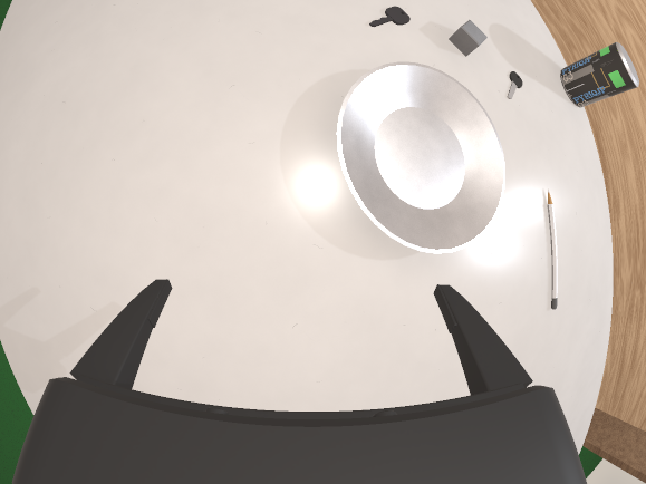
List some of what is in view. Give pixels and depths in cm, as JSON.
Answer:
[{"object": "pencil", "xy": [553, 252], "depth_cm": 24.7}, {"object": "block", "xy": [468, 38], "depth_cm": 20.5}, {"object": "key", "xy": [393, 16], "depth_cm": 20.8}, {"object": "plate", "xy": [421, 156], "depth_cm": 21.1}, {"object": "can", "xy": [580, 86], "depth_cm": 23.7}]

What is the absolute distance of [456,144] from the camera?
21.9cm

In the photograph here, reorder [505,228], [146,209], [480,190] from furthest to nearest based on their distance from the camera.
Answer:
1. [505,228]
2. [480,190]
3. [146,209]

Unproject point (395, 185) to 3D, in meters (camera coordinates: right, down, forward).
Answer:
(0.055, -0.043, 0.207)

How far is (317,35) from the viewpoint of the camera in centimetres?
19.8

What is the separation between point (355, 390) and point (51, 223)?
0.292 meters

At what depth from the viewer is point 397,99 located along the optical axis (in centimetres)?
20.4

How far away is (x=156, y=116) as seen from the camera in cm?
17.5

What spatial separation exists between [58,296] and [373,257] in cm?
26.4

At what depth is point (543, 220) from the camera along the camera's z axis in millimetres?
249

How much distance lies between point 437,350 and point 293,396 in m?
0.129

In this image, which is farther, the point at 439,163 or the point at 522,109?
the point at 522,109

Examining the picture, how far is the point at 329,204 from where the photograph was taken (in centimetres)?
20.2

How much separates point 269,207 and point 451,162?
155mm

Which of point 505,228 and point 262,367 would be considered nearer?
point 262,367

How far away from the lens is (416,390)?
21.9 centimetres

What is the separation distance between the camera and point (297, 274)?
19.8 cm

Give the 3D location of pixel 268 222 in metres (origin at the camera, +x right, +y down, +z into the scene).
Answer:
(-0.038, -0.014, 0.193)
